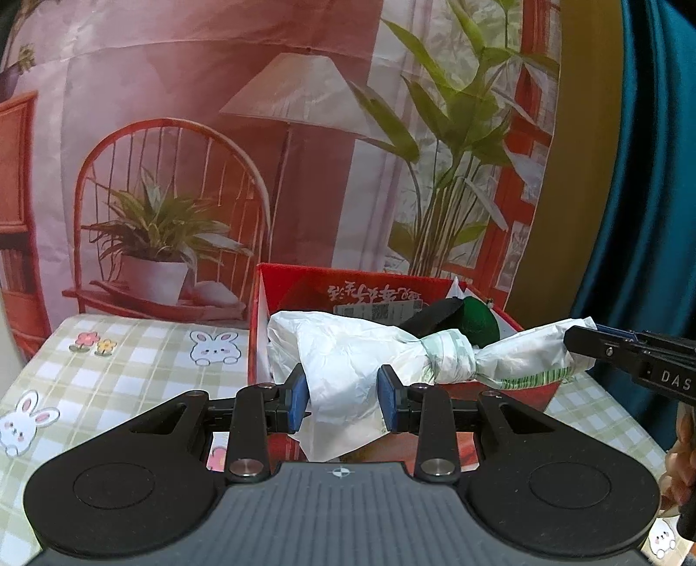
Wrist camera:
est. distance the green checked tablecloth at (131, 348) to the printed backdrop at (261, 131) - 36.9 centimeters
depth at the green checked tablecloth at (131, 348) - 37.1 centimeters
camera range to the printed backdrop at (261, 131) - 44.8 centimeters
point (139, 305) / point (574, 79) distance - 100.4 centimeters
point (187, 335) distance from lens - 43.2 centimeters
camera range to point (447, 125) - 47.2 centimeters
